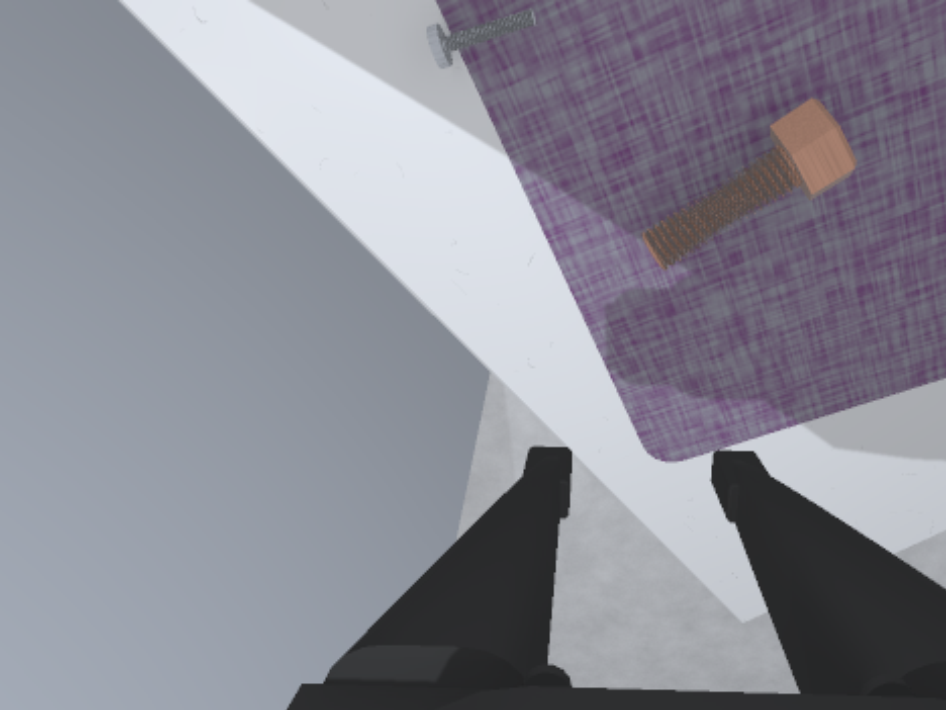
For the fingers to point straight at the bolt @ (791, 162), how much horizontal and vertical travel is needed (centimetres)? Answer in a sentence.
Move 4.9 cm to the right and 7.2 cm up to align with the bolt @ (791, 162).
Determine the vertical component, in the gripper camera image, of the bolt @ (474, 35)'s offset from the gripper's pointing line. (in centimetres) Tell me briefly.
10.8 cm up in the tool frame.
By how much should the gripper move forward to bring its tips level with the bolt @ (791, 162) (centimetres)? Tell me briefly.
Around 6.5 cm to go.
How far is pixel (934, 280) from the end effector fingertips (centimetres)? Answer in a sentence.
Pixel (934, 280) is 15.5 cm away.
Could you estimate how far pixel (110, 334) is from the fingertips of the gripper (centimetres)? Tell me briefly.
Close to 43.4 cm.
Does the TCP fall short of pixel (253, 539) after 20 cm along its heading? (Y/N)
Y
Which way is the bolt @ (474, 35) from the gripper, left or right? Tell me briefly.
From what I can see, left.
